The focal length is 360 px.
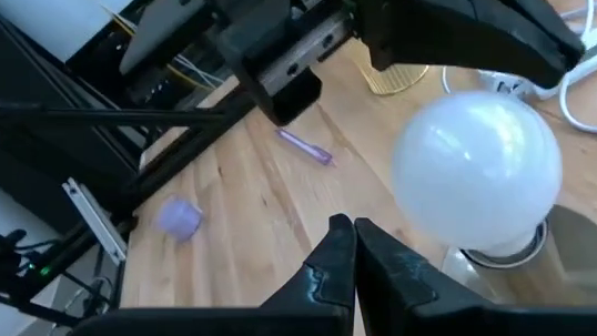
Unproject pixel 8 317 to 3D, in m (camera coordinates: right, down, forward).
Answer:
(-1.859, 0.964, 2.408)

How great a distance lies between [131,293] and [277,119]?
414 millimetres

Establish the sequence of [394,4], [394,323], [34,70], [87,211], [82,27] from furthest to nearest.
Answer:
[82,27]
[34,70]
[87,211]
[394,4]
[394,323]

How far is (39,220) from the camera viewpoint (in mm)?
2545

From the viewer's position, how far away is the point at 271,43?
0.14 meters

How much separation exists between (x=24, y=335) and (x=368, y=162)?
9.633ft

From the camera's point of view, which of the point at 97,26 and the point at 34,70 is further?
the point at 97,26

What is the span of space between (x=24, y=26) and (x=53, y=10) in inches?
8.38

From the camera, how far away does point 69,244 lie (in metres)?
0.67

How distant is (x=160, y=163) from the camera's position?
2.115ft

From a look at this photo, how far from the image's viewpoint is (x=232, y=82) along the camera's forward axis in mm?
713

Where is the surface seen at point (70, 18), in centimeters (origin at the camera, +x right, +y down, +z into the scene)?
(-151.6, -99.9, 249.4)

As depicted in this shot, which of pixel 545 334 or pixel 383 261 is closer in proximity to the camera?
pixel 545 334

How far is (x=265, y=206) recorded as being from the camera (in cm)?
41.0

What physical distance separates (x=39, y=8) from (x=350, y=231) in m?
3.06

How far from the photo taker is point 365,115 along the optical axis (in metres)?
0.40

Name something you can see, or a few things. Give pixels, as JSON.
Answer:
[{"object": "bulb", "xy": [475, 163]}]

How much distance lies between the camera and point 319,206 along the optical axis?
35.8 centimetres
